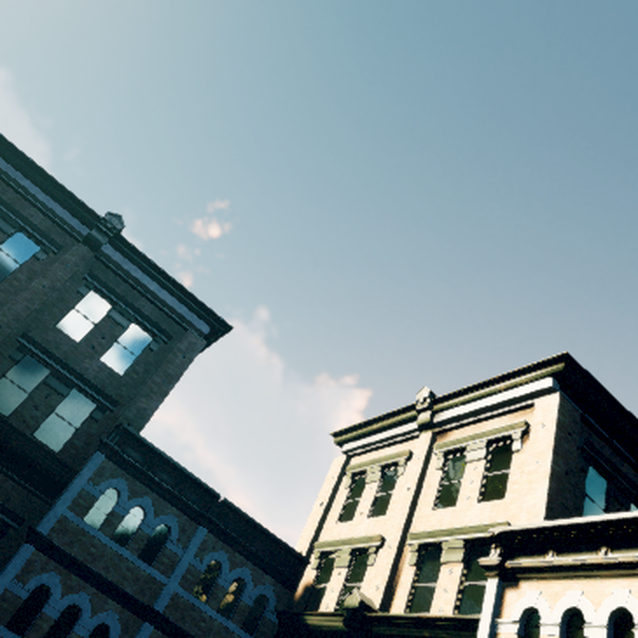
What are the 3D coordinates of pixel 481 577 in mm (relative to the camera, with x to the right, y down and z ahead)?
(4057, 6223, 14602)

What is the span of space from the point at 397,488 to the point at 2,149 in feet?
58.8

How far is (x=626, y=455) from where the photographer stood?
54.4 feet

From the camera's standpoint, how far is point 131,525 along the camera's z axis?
18302 millimetres

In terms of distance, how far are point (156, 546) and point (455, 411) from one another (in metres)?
10.2

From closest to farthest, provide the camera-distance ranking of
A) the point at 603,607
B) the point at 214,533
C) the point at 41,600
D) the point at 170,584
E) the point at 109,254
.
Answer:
the point at 603,607 → the point at 41,600 → the point at 170,584 → the point at 214,533 → the point at 109,254

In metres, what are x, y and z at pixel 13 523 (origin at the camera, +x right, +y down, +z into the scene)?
(-8.39, 5.48, 16.98)

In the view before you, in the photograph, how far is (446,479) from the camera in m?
18.1

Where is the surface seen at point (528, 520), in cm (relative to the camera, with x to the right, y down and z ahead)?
(507, 470, 1395)

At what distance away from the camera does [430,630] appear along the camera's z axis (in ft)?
46.2

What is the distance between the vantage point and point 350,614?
16199mm

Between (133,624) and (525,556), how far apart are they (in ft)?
36.6

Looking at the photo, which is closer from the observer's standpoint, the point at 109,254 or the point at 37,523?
the point at 37,523

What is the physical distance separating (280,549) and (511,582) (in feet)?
31.6

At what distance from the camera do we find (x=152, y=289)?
836 inches

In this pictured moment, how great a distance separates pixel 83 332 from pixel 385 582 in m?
12.5

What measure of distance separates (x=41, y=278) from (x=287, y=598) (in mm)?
13387

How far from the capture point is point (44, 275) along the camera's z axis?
19357 millimetres

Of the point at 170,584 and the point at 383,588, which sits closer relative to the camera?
the point at 383,588

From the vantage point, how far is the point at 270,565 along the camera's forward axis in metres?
19.9

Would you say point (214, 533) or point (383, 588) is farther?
point (214, 533)

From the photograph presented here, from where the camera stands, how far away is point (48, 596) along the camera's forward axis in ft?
54.6

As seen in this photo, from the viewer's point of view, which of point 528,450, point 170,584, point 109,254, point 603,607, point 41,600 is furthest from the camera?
point 109,254
